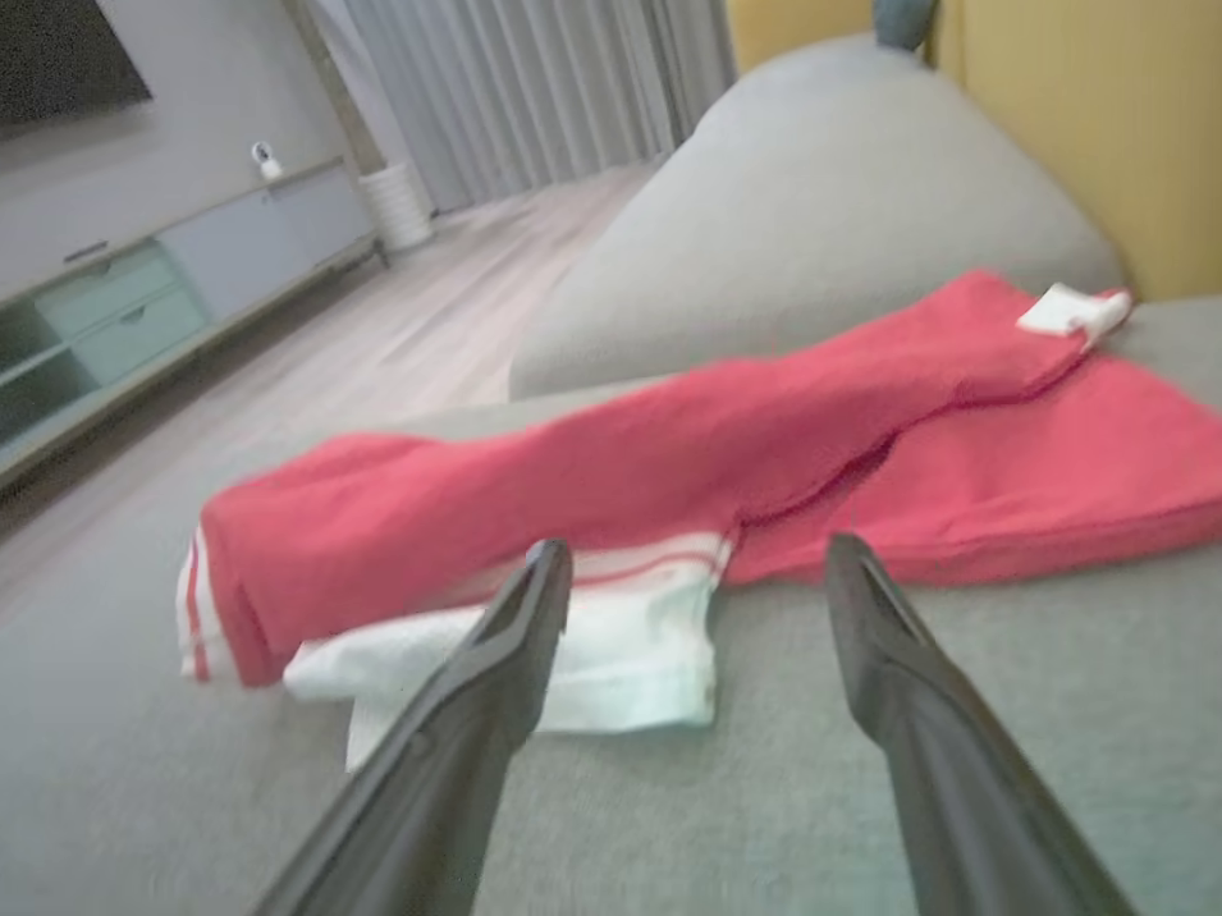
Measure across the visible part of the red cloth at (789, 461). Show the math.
Physical size ≈ 35.3 cm
Endpoints: (200, 566), (1178, 393)
Size in pixels = √((1178 − 200)² + (566 − 393)²) = 993 px
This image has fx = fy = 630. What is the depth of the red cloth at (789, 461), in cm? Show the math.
Distance from the camera = focal length × physical size ÷ size in pixels = 630 × 35.3 ÷ 993 = 22.4 cm
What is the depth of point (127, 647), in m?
0.30
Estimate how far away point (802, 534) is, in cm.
21.7
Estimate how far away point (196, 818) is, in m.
0.21
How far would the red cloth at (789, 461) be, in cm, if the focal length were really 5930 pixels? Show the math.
Distance from the camera = focal length × physical size ÷ size in pixels = 5930 × 35.3 ÷ 993 = 210.8 cm
